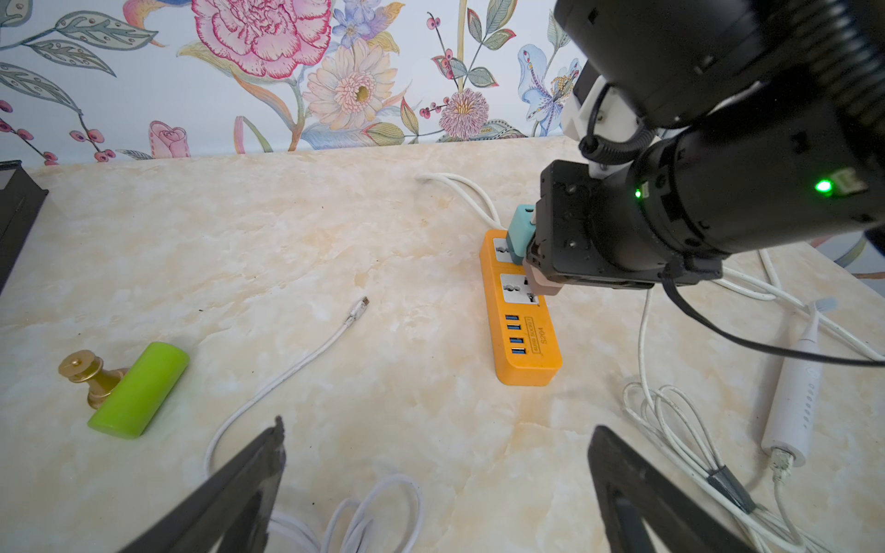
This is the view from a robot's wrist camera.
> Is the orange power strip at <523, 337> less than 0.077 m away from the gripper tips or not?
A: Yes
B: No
B
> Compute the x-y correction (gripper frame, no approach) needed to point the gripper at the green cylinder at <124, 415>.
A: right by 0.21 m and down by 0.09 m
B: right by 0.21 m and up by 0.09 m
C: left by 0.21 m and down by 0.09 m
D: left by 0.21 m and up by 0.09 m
C
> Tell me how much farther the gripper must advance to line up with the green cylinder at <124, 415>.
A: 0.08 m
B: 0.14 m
A
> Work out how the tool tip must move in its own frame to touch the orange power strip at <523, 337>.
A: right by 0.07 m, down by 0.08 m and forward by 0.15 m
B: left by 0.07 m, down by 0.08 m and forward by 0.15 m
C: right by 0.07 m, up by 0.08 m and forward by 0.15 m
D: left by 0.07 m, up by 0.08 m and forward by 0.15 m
A
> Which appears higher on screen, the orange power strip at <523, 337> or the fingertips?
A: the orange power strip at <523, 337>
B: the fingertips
A
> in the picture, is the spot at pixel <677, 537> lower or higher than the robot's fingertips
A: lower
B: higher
A
